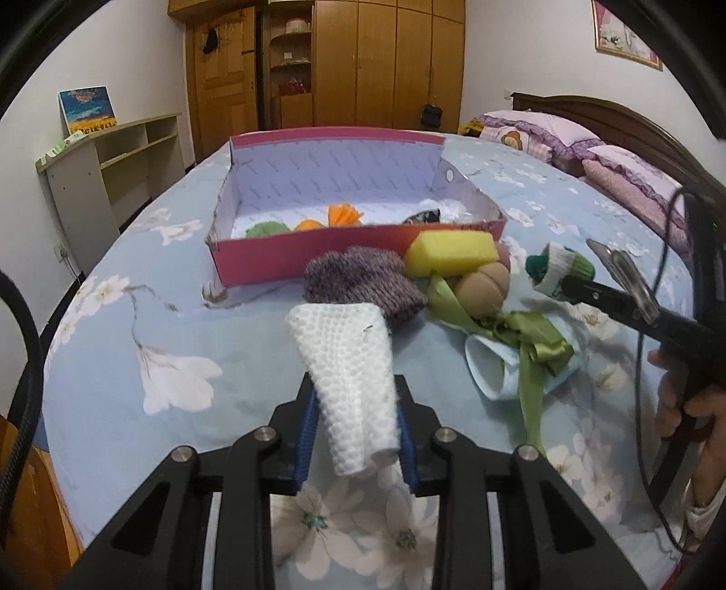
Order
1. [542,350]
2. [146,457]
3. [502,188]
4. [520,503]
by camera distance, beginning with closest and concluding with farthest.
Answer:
[520,503] < [146,457] < [542,350] < [502,188]

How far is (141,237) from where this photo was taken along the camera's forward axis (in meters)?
0.273

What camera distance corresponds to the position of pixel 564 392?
0.160m

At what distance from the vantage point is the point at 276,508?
0.106 meters

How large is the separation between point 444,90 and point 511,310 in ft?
10.526

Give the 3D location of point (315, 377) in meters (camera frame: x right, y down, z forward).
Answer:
(-0.013, 0.026, 0.103)

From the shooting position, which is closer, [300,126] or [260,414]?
[260,414]

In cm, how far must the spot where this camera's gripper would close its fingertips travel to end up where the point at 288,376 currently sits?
5.3

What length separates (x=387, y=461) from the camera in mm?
90

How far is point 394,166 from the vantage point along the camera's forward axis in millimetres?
333

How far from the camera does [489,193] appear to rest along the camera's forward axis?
1.454ft

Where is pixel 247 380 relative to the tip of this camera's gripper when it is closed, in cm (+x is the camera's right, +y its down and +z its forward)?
(-6.4, 0.9, 3.1)

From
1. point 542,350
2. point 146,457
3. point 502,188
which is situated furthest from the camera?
point 502,188

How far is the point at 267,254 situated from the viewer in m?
0.206

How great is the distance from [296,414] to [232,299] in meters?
0.150

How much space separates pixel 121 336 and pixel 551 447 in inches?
12.58

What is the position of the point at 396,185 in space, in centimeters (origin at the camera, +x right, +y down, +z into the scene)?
(6.4, -17.4, 35.8)

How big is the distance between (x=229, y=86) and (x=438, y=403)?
3.400 metres

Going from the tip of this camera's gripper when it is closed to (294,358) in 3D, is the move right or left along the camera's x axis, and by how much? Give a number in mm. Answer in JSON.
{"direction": "left", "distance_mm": 37}

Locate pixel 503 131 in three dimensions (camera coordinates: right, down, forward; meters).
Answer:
(0.859, -1.006, 1.149)

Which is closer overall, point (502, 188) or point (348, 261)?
point (348, 261)

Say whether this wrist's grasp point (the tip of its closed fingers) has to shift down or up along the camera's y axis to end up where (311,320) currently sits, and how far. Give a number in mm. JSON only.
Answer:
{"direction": "up", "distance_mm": 30}

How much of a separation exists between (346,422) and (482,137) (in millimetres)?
1825

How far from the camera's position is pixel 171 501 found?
0.044 meters

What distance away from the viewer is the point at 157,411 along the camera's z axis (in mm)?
133

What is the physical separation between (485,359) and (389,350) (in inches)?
3.65

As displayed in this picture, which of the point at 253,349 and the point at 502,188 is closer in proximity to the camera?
the point at 253,349
